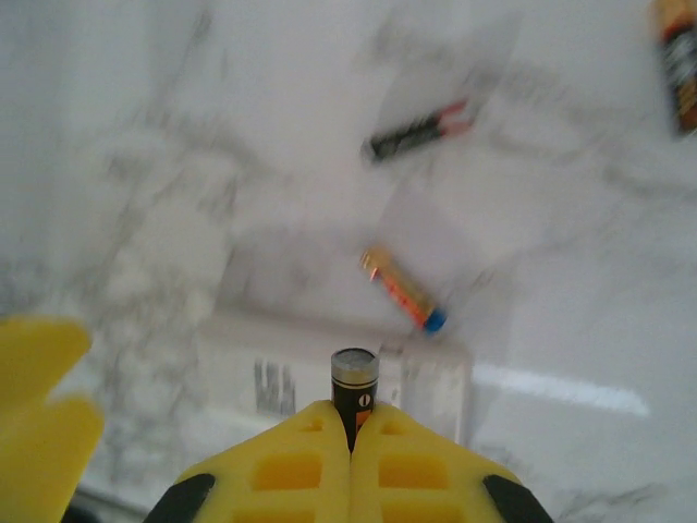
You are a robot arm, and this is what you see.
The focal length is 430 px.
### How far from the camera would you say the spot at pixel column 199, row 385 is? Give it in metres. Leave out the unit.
0.232

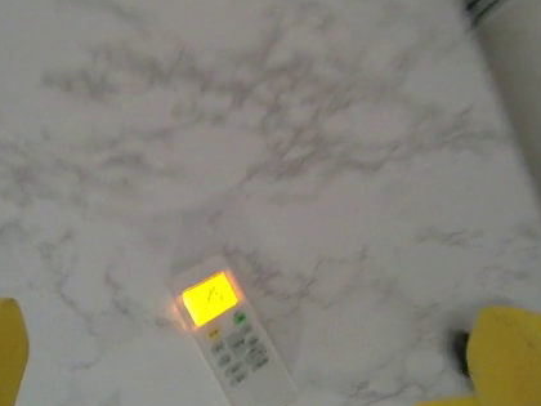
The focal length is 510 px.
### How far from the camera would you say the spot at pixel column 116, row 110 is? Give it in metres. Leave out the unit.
0.441

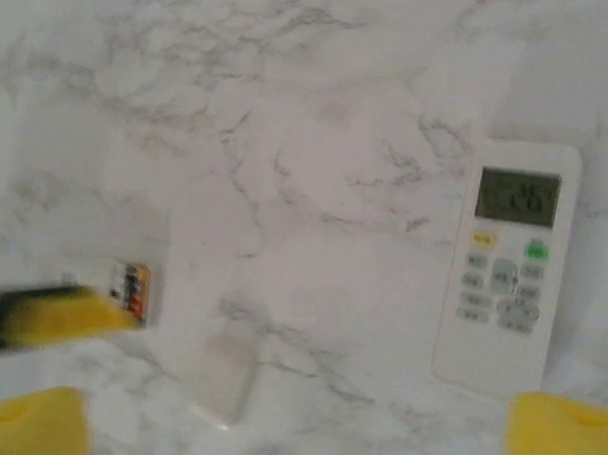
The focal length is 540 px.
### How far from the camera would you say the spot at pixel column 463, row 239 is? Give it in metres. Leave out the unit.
0.286

